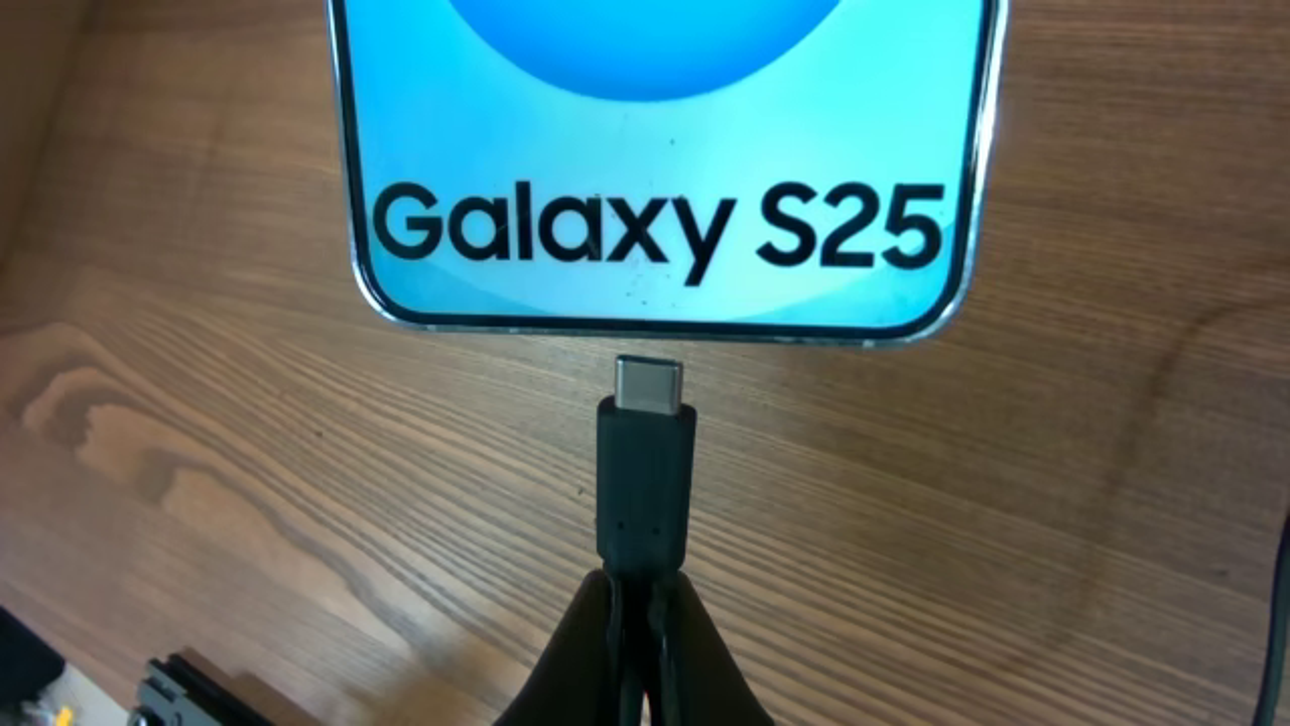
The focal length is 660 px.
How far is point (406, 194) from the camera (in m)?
0.07
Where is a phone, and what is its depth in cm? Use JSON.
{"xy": [648, 168], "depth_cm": 7.0}
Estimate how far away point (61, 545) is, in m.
0.53
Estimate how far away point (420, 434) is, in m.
0.40
